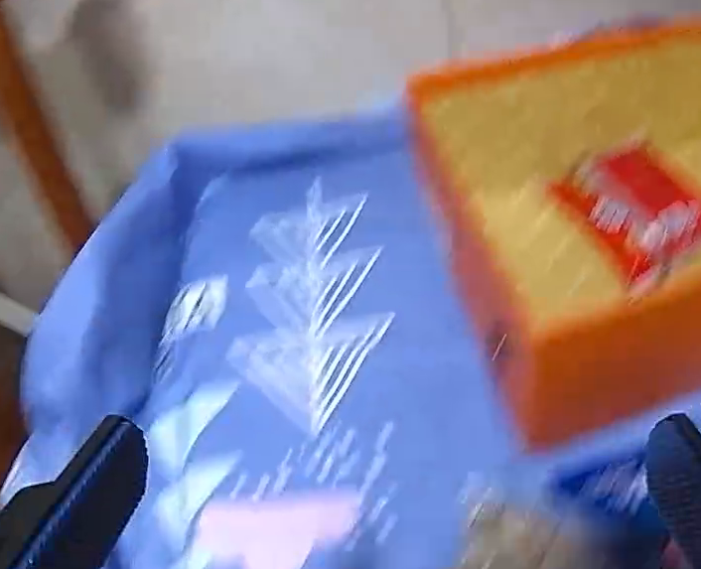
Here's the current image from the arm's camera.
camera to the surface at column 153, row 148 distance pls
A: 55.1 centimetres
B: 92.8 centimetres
A
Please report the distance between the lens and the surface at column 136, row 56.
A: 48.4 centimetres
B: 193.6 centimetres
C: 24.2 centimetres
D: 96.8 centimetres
A
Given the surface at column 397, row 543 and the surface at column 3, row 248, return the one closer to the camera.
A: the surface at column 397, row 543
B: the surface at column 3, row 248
A
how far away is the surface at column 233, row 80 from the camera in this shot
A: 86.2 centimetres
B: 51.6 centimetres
B
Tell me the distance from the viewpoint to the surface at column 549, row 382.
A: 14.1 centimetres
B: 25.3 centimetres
B
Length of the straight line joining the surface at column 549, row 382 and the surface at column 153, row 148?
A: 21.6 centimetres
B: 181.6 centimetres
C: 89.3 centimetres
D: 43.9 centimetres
D
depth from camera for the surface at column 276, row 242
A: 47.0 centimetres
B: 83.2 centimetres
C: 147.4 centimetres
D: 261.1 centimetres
A
